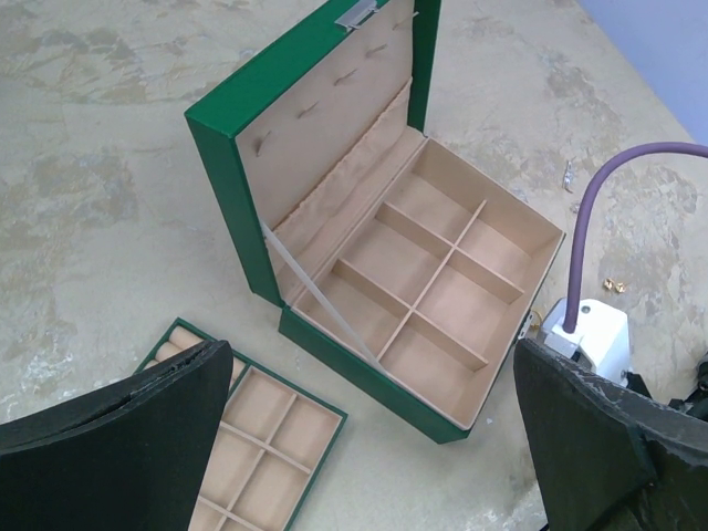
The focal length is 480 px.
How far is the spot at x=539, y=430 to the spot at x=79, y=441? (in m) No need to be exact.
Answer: That's roughly 0.10 m.
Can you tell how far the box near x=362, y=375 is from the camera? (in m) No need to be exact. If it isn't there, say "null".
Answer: 0.38 m from the camera.
